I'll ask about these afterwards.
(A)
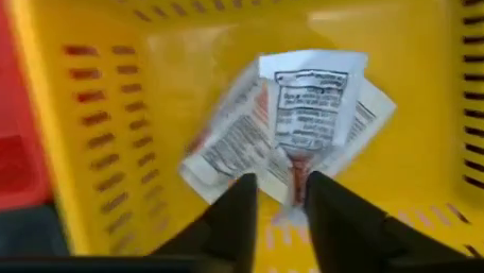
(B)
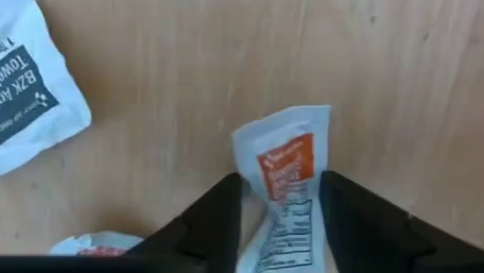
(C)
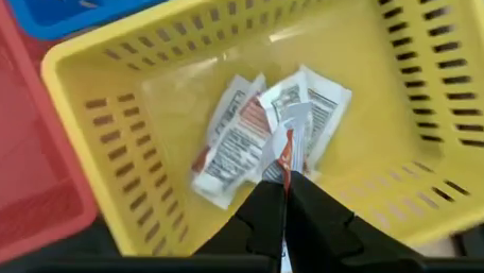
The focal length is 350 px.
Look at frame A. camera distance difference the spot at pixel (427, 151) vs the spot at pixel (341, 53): 2.5 centimeters.
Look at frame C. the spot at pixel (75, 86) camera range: 12.2 centimeters.
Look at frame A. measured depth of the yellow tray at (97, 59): 11.0 centimeters.
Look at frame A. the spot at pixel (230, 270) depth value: 5.4 centimeters.
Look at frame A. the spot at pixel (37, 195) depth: 9.3 centimeters.
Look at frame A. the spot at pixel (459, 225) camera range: 13.0 centimeters.
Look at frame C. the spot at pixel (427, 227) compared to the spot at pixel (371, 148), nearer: The spot at pixel (427, 227).
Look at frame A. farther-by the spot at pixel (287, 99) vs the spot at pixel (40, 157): 2.6 centimeters.
